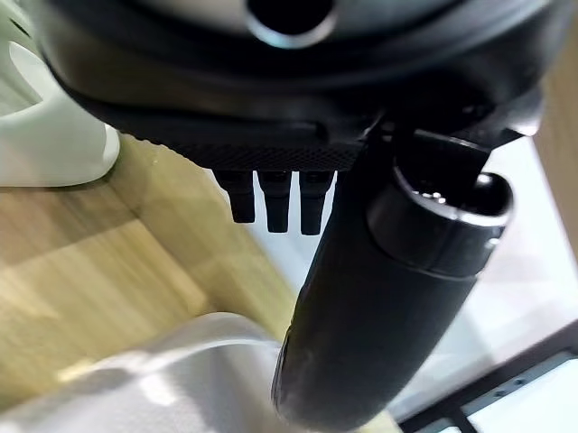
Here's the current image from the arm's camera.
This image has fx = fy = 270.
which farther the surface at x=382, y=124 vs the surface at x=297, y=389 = the surface at x=297, y=389
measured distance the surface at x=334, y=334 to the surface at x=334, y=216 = 0.028 meters
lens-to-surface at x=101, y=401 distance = 0.084 meters
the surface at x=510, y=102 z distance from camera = 0.047 meters
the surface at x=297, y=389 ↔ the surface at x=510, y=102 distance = 0.086 meters
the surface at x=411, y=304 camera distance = 0.056 meters
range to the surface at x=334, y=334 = 0.065 meters
